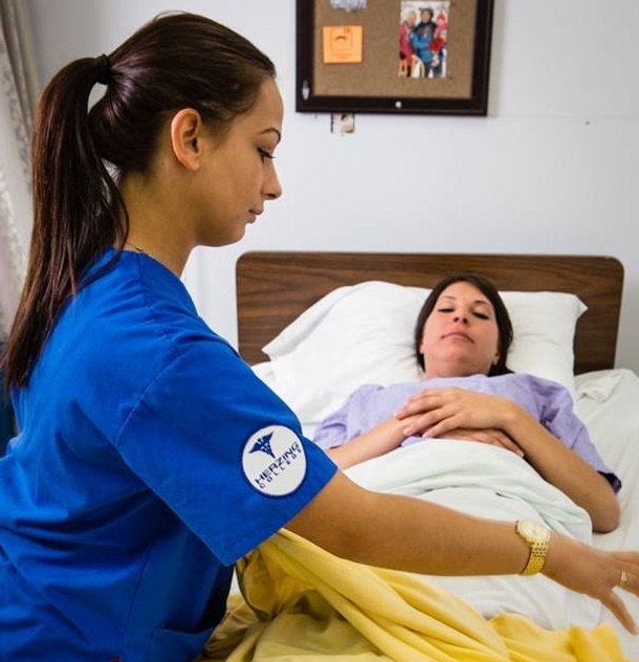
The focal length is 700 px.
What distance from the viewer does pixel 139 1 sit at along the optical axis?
87.7 inches

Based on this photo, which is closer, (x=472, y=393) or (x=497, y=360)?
(x=472, y=393)

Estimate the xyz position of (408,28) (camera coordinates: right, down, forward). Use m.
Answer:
(0.27, -0.92, 2.13)

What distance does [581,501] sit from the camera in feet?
4.58

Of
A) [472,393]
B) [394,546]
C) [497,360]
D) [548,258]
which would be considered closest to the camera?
[394,546]

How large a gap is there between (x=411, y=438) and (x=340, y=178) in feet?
3.73

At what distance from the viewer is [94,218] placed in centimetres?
79

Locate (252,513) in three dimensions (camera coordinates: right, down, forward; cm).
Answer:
(-6, 17, 67)

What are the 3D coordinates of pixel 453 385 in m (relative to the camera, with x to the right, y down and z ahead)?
(0.31, 0.13, 1.61)

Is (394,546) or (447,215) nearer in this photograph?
(394,546)

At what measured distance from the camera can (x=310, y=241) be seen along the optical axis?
2.37 meters

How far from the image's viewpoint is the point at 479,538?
810mm

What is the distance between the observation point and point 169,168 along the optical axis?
79 centimetres

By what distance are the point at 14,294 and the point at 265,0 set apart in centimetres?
120

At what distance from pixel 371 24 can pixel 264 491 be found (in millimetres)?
1836

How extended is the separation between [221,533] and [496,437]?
0.87m

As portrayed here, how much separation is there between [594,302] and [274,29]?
1.33m

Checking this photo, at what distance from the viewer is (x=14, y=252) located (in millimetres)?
2071

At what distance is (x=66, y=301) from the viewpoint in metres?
0.77

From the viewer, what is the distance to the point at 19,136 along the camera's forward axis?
83.6 inches

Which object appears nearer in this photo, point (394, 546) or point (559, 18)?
point (394, 546)

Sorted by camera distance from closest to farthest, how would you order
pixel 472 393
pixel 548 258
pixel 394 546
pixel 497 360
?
pixel 394 546 < pixel 472 393 < pixel 497 360 < pixel 548 258

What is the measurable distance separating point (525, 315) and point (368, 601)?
138 centimetres
